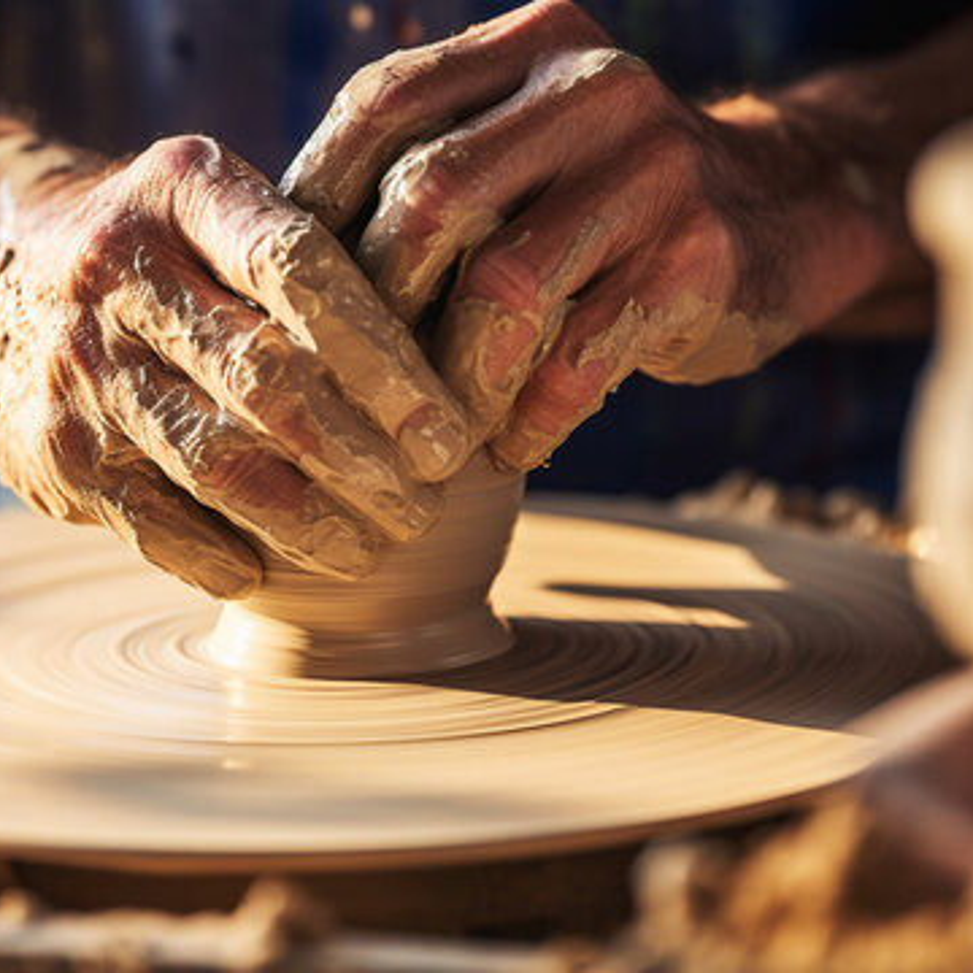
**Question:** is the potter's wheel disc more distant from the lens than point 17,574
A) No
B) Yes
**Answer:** A) No

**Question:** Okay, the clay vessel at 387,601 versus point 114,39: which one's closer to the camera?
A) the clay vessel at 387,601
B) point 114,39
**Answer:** A) the clay vessel at 387,601

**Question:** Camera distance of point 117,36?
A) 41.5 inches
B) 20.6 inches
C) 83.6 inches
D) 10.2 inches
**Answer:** A) 41.5 inches

